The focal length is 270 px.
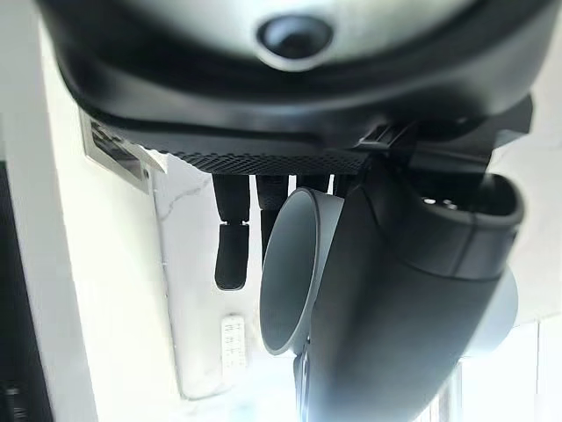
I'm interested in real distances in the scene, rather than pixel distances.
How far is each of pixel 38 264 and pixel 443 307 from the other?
318 millimetres

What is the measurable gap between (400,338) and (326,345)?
0.068 ft

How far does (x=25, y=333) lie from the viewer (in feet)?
0.81

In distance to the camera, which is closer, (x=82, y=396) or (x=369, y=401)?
(x=369, y=401)

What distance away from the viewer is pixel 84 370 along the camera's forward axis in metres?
0.26

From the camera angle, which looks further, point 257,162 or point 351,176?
point 351,176

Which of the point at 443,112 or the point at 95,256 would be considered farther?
the point at 95,256

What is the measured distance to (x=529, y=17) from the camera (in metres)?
0.04

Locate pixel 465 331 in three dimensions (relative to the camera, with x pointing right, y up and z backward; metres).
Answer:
(0.040, -0.025, -0.061)

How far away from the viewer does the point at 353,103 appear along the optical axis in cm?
5.1

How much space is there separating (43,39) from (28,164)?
0.364ft

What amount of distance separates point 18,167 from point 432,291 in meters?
0.32

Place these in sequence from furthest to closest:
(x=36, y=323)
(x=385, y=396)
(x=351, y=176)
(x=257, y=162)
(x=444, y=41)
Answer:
(x=36, y=323), (x=351, y=176), (x=257, y=162), (x=385, y=396), (x=444, y=41)

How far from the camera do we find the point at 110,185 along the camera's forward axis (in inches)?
14.30

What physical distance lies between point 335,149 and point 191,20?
0.124 feet

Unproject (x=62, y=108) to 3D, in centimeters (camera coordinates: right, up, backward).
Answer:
(-21.5, 10.5, -24.8)

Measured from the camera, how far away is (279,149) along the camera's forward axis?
0.06m

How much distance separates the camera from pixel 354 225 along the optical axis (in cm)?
6.6

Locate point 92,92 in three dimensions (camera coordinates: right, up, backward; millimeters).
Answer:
(-38, 24, -50)

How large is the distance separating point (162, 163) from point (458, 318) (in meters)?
0.54

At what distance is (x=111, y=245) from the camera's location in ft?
1.13

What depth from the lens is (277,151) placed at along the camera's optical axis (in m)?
0.07

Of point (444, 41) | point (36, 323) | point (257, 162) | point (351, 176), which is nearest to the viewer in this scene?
point (444, 41)
